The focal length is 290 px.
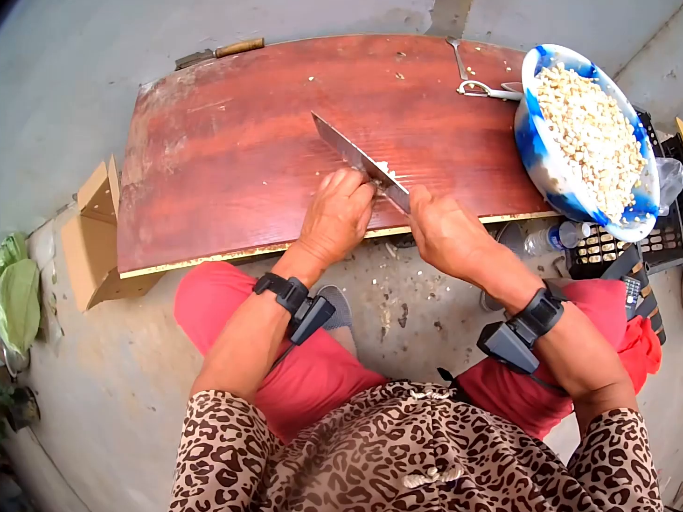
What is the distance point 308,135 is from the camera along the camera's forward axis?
1.348 ft

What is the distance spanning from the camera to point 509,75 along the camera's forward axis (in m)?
0.427

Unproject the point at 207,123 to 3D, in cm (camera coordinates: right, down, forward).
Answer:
(-23.3, -22.4, 41.4)

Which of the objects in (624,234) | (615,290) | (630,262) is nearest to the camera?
(615,290)

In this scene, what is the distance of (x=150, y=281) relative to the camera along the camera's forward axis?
0.669m

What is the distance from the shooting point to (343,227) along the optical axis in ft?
1.106

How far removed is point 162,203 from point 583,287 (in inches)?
24.67

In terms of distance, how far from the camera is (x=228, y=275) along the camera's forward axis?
0.335 m

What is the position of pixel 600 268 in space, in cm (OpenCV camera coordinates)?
(66.7, 2.6, 51.5)

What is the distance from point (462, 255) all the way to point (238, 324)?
24.2 centimetres

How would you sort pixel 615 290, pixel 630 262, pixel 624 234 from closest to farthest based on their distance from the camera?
pixel 615 290 → pixel 624 234 → pixel 630 262

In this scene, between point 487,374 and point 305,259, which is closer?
point 305,259

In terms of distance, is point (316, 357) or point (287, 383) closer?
point (287, 383)

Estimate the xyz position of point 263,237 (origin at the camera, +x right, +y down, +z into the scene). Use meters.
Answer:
(-0.112, -0.027, 0.399)

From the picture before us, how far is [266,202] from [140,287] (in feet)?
1.751

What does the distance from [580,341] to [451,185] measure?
0.950 feet

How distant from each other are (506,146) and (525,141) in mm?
51

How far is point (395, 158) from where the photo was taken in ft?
1.335

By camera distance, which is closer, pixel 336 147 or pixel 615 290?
pixel 615 290

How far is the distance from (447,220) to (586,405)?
25.7 cm

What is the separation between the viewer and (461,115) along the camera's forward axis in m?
0.416

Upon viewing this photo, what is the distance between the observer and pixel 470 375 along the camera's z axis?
41.5 cm

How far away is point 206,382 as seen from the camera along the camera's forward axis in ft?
0.812
